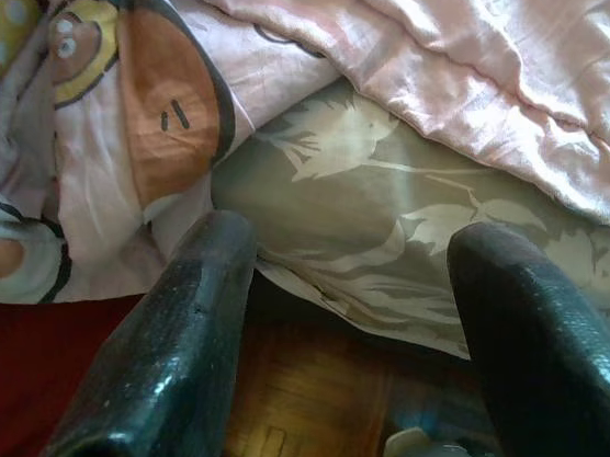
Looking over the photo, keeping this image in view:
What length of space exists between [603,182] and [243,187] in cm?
22.8

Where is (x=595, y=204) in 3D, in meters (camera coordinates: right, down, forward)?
(0.169, -0.014, 0.250)

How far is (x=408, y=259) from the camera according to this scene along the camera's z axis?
1.017ft

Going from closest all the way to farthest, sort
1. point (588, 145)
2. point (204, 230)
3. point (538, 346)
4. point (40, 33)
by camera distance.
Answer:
point (538, 346)
point (204, 230)
point (588, 145)
point (40, 33)

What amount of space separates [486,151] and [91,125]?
236 millimetres

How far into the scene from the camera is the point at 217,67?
0.848 ft

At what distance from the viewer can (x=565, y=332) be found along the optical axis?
0.194ft

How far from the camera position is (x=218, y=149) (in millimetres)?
264

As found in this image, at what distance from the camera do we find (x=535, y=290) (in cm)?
6.7

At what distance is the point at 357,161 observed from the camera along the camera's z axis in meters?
0.290

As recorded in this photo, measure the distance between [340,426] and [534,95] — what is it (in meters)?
0.508

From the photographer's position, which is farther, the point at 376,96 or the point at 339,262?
the point at 339,262

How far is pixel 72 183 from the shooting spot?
0.261 meters

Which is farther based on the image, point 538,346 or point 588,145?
point 588,145

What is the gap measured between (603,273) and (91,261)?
32.1cm

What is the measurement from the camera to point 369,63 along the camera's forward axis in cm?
28.0

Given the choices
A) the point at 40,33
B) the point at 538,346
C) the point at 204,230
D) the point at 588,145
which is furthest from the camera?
the point at 40,33

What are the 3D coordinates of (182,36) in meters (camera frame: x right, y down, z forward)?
(-0.072, -0.112, 0.255)

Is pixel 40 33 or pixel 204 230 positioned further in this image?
pixel 40 33

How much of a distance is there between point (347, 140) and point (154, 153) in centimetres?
12.1

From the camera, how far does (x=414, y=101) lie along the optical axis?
281mm

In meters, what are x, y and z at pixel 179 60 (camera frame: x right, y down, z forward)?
(-0.073, -0.097, 0.255)

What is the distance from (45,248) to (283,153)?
0.186 m
